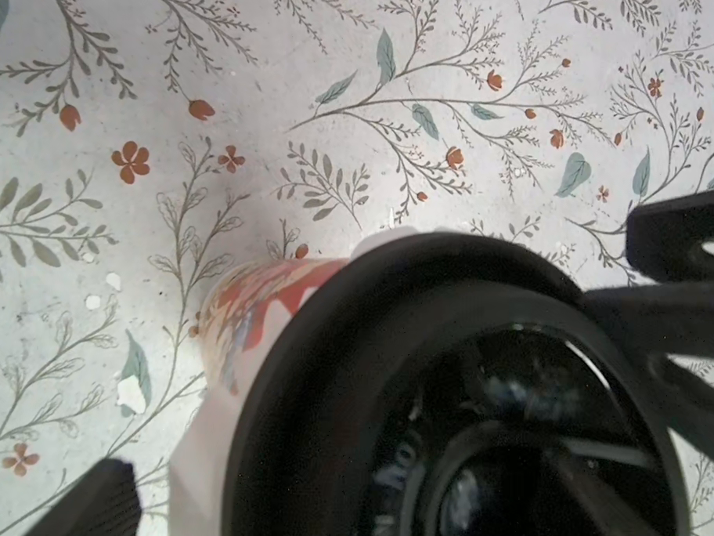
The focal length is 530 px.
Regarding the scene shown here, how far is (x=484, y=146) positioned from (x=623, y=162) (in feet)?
0.33

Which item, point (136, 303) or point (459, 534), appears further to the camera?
point (136, 303)

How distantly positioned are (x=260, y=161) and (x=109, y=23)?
85mm

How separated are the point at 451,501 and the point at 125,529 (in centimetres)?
5.4

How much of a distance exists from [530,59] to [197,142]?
7.48 inches

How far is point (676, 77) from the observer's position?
1.082 feet

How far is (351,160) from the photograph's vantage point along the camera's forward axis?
257mm

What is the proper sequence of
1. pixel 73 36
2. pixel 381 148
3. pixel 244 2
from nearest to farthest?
pixel 73 36 → pixel 244 2 → pixel 381 148

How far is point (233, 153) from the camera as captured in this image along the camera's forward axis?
237 mm

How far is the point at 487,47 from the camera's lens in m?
0.28

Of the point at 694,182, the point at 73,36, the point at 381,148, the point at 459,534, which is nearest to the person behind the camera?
the point at 459,534

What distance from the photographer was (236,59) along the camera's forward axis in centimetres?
23.3

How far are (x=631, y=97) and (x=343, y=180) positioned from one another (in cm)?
19.6

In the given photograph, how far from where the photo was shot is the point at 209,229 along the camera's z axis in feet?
0.78

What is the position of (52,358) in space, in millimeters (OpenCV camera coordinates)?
(-126, 33, 222)

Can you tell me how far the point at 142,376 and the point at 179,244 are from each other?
5.5cm

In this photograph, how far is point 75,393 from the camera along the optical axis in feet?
0.74

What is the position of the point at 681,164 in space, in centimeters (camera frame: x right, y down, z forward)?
(20.9, -6.4, 33.7)

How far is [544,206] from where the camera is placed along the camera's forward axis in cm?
30.0

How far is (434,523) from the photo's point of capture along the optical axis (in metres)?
0.09

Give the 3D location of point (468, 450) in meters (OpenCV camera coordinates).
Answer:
(0.017, 0.026, 0.089)

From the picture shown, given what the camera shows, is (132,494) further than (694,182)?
No

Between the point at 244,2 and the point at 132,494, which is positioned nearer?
the point at 132,494
